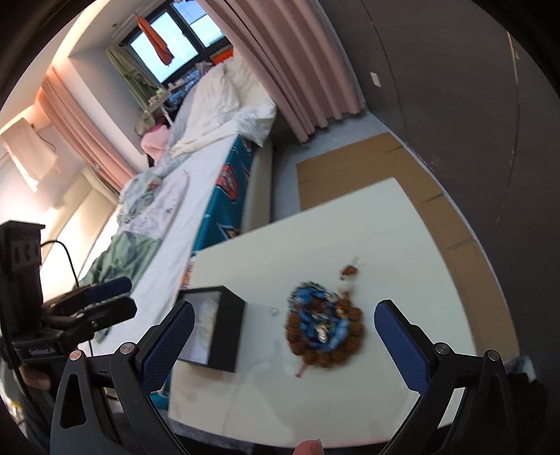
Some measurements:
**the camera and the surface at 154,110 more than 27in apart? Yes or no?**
yes

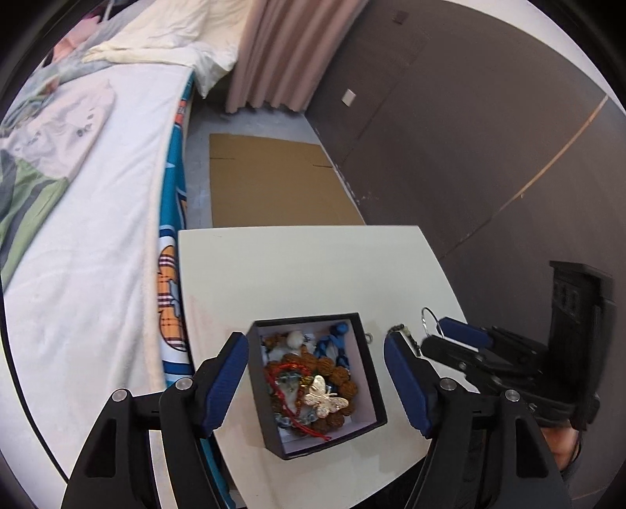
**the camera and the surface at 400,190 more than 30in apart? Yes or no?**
yes

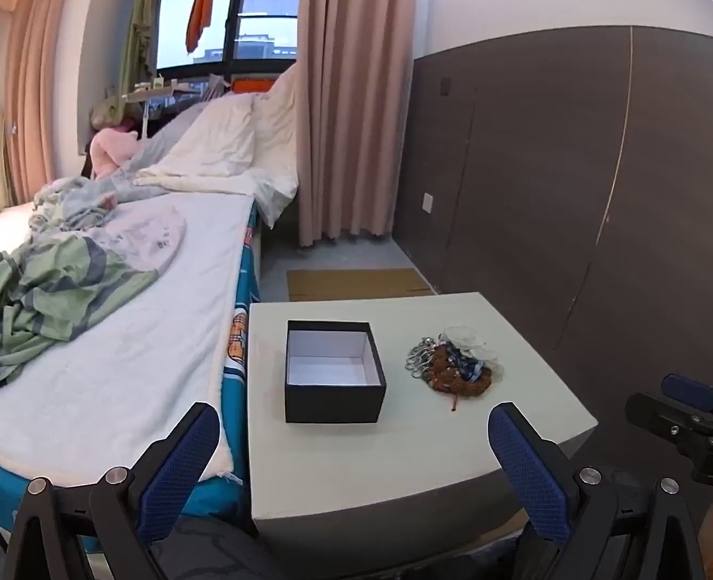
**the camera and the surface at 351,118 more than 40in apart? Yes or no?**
yes

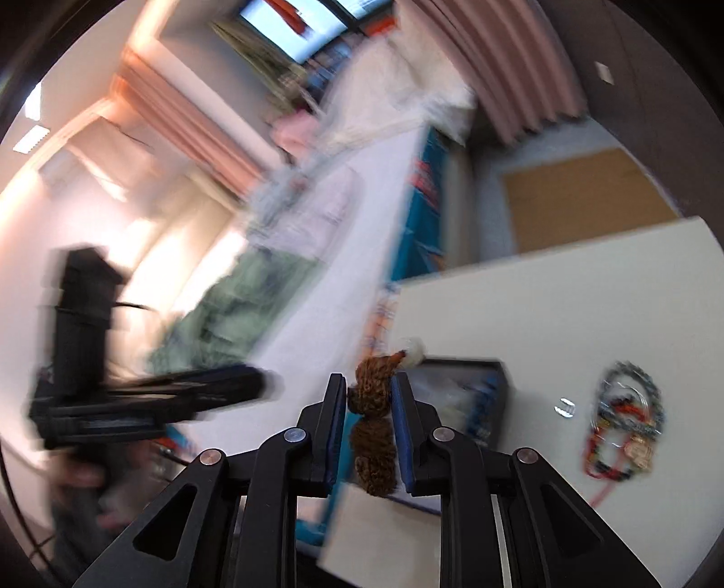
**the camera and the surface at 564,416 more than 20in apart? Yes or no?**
no

